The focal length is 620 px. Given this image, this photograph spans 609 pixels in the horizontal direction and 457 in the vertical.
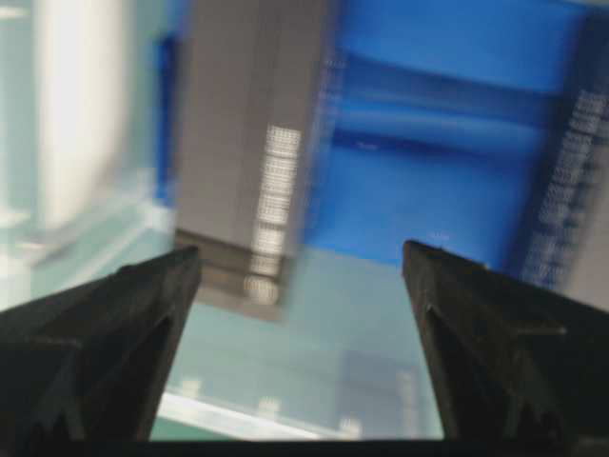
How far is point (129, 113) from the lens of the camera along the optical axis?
0.288 meters

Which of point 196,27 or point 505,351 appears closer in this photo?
point 505,351

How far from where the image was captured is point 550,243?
0.825 feet

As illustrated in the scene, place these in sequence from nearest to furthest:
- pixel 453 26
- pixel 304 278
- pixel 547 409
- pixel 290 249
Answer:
1. pixel 547 409
2. pixel 290 249
3. pixel 453 26
4. pixel 304 278

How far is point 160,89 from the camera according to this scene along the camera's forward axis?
0.304 meters

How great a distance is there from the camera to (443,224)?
1.070 ft

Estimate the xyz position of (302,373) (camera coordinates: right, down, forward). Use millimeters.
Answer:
(0, 68, 305)

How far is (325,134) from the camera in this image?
12.57 inches

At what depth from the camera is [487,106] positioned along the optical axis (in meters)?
0.305

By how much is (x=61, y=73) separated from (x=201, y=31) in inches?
2.16

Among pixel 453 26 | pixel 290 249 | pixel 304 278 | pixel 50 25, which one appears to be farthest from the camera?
pixel 304 278

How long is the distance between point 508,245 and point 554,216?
6.4 cm

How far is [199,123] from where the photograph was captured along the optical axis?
9.33 inches

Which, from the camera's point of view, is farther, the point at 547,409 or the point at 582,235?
the point at 582,235

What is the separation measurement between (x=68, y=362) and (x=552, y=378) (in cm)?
6.6

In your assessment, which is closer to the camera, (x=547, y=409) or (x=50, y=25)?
(x=547, y=409)

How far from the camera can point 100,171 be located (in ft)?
0.907

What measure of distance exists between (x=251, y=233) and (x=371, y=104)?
106 mm

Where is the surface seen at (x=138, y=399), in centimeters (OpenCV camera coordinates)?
(-3.2, 3.2, 12.1)

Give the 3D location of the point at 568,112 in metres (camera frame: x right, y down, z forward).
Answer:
(0.117, -0.054, 0.270)

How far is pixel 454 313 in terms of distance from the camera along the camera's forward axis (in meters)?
0.116

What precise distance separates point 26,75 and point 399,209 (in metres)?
0.191

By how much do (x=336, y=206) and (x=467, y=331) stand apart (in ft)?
0.738
